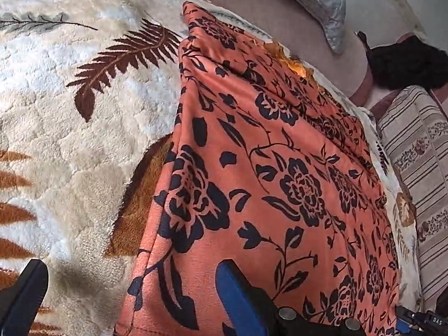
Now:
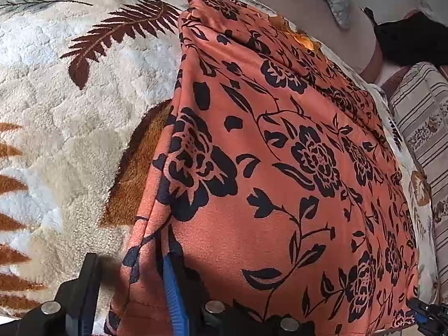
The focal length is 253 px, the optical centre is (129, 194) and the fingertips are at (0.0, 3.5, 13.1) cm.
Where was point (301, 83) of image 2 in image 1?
[293, 114]
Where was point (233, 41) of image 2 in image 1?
[230, 73]
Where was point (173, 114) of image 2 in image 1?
[173, 151]
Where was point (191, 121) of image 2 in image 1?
[189, 158]
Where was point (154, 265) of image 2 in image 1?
[156, 294]
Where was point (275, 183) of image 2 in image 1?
[264, 216]
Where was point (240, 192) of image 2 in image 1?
[232, 226]
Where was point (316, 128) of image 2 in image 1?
[304, 160]
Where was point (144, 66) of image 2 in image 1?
[146, 99]
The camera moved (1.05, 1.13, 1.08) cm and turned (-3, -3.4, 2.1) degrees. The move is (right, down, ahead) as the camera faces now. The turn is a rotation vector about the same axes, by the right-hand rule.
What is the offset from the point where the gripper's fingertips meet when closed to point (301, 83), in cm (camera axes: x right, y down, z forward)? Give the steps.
Same point in image 1: (293, 114)
Lens distortion: too large to triangulate
Depth ~ 21.4 cm
Right of the camera ~ 19.1 cm
Down from the camera ~ -12.4 cm
Offset = (right, down, depth) - fingertips = (19.1, -12.4, 21.4) - (0.0, 3.5, 13.1) = (19.1, -15.9, 8.3) cm
Between the fingers? no
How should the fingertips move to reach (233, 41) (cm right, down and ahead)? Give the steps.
Same point in image 1: (230, 73)
Lens distortion: too large to triangulate
Depth ~ 20.6 cm
Right of the camera ~ 10.4 cm
Down from the camera ~ -15.4 cm
Offset = (right, down, depth) - fingertips = (10.4, -15.4, 20.6) - (0.0, 3.5, 13.1) = (10.4, -18.9, 7.5) cm
Between the fingers? no
